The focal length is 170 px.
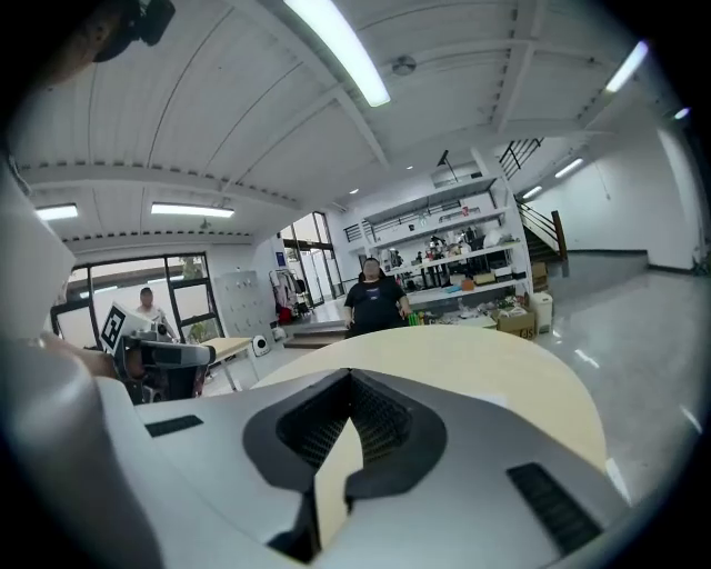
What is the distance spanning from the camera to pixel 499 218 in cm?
180.8

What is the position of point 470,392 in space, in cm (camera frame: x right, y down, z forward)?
(26.5, 23.2, 29.2)

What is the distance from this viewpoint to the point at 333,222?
5.942 metres

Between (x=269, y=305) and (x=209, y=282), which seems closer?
(x=209, y=282)

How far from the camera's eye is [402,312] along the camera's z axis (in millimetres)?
1645

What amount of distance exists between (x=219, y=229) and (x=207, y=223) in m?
1.127

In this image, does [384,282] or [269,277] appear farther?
[269,277]

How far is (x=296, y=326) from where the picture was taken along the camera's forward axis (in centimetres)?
382.3

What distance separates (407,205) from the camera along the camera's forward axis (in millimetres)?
2010

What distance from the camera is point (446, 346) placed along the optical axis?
0.539 metres

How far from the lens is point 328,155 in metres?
2.020

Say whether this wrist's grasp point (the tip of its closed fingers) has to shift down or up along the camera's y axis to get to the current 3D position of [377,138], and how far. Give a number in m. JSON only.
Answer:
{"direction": "up", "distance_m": 2.134}

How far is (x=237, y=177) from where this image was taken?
1.825m

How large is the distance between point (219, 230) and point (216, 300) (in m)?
1.569

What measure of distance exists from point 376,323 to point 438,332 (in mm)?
952

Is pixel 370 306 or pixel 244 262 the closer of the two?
pixel 370 306

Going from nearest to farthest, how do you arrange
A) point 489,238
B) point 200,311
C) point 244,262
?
point 489,238 → point 200,311 → point 244,262

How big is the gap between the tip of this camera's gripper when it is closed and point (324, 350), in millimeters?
749

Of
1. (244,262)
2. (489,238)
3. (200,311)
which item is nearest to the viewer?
(489,238)

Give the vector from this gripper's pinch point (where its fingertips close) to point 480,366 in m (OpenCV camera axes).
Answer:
(0.356, 0.157, 0.259)

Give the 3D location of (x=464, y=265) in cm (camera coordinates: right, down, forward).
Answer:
(290.8, -61.0, 381.2)

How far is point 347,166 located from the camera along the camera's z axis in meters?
2.383

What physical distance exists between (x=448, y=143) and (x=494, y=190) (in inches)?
39.31

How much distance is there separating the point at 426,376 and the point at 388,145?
290.8 centimetres

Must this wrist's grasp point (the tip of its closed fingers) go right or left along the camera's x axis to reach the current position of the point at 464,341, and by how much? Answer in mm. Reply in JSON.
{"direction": "right", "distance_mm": 412}

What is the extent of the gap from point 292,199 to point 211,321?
3.286 m

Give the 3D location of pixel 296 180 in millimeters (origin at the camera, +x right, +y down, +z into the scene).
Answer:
(-914, -1786, 2418)
